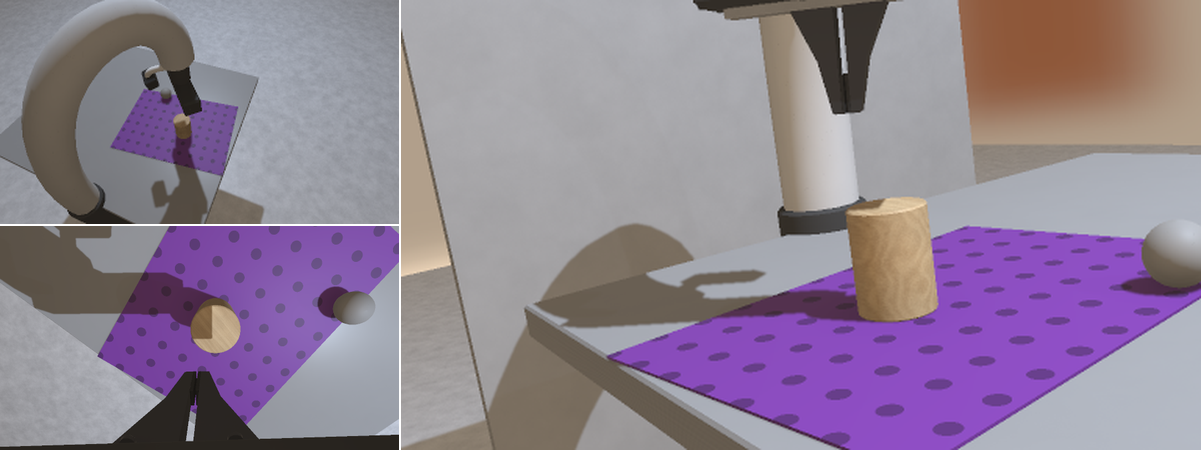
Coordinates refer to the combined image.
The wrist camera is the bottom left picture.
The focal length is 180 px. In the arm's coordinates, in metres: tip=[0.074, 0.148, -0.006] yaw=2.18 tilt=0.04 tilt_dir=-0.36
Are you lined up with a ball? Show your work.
Ball: at (354, 307)
Where the gripper would land: (203, 346)
Offset right in the picture ≈ 0.167 m
Offset up in the picture ≈ 0.033 m
Picture right, in the arm's axes = (cos(yaw), sin(yaw)) = (cos(2.18), sin(2.18)) = (-0.572, 0.820)
Picture up, in the arm's axes = (-sin(yaw), cos(yaw)) = (-0.820, -0.572)
Move = offset right × picture right + offset up × picture up = 0.167 × (-0.572, 0.820) + 0.033 × (-0.820, -0.572) = (-0.123, 0.118) m
Goal = tip + move = (0.074, 0.148) + (-0.123, 0.118) = (-0.049, 0.266) m
Length of the move = √((-0.123)² + 0.118²) = 0.170 m
Lined up (within 0.02 m)? 0.170 ≥ 0.02, so no
